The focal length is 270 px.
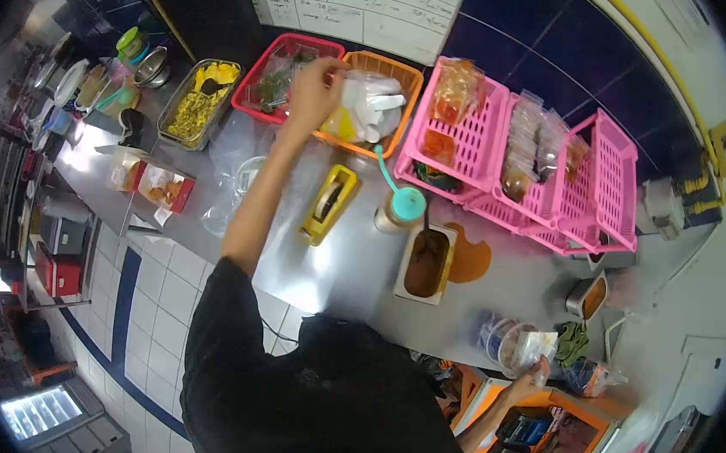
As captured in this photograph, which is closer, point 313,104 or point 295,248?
point 313,104

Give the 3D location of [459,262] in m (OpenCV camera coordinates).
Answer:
(0.257, 0.098, 0.671)

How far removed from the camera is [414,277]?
642 mm

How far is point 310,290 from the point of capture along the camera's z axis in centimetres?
65.9

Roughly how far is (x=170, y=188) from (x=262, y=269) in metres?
0.367

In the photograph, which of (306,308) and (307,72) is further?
(306,308)

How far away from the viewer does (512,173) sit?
51.0 centimetres

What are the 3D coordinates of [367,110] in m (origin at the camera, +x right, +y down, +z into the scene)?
(0.012, -0.282, 0.599)

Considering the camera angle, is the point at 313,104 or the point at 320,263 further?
the point at 320,263

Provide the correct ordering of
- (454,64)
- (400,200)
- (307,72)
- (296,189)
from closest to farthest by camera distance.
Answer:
(307,72) < (400,200) < (454,64) < (296,189)

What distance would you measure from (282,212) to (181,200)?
0.315 m

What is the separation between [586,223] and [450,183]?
0.445m

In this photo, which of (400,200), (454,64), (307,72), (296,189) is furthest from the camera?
(296,189)

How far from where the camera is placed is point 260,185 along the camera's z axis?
13.52 inches

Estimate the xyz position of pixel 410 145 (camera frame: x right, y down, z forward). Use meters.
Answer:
(0.095, -0.160, 0.503)

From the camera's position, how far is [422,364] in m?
1.169

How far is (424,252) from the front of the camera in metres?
0.630

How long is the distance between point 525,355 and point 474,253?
30.6cm

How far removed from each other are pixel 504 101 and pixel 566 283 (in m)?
0.701

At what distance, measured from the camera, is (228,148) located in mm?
665

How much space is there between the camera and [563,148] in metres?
0.524

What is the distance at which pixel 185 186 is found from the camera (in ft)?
2.008

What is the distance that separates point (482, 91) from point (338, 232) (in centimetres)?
50.4
